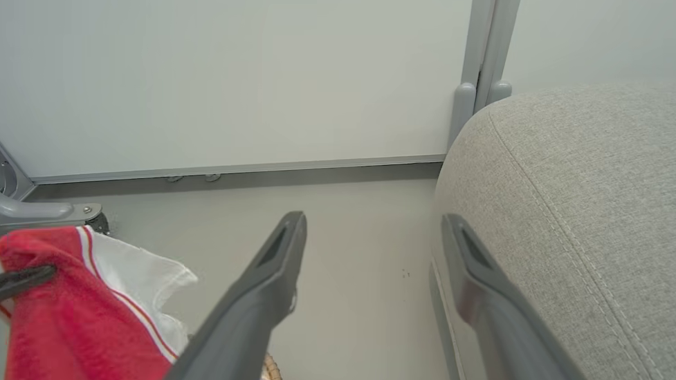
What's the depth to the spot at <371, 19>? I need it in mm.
The depth is 554 mm.

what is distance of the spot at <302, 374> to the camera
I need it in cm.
Roughly 48 cm from the viewpoint.

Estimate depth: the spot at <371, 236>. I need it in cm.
Maybe 66 cm.

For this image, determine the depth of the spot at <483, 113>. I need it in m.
About 0.38 m.

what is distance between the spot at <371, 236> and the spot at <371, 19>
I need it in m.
Around 0.38 m.

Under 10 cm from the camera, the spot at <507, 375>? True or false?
true

